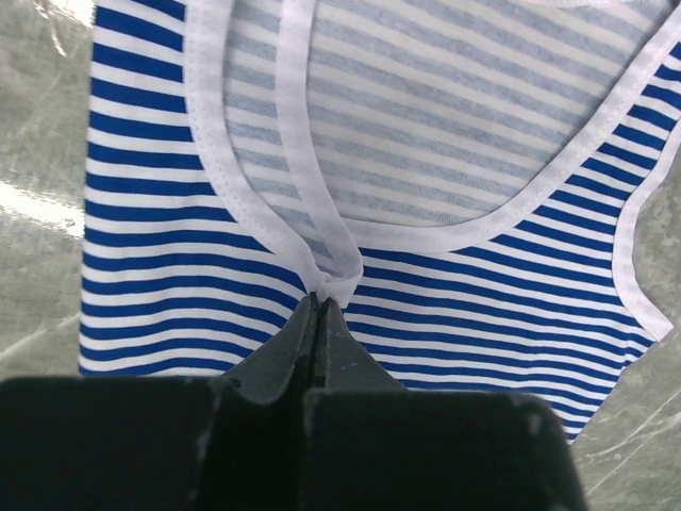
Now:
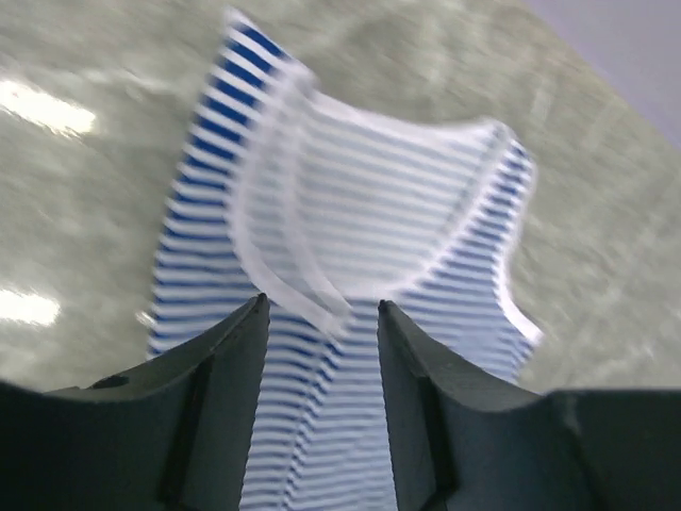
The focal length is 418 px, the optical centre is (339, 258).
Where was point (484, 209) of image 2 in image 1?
[625, 129]
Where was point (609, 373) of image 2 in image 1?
out of view
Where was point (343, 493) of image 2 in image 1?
hidden
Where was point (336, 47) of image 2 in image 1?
out of view
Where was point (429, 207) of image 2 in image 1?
[529, 116]
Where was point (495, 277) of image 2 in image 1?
[615, 239]
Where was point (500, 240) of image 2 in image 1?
[638, 182]
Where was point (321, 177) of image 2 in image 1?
[350, 44]
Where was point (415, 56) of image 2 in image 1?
out of view
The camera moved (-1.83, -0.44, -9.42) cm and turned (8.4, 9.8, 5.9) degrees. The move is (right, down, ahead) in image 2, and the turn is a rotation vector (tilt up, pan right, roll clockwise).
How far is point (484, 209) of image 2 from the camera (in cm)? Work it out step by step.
Match in image 1: (625, 129)
Lens distortion: small
With the camera's turn undone = (625, 129) rotated by (-8.4, -9.8, -5.9) degrees = (513, 180)
Parallax in x = 513 - 484 = 29 px
Pixels from centre = 513 - 339 = 174 px
Depth = (focal length * move right - pixels from centre * move ahead) / parallax = (418 * (-1.83) - 174 * (-9.42)) / 29 = (-764.94 - (-1639.08)) / 29 = 874.14 / 29 = 30.1 cm
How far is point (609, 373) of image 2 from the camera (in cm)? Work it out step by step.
Match in image 1: out of view, so can't triangulate
Depth by eye ~ 45.3 cm
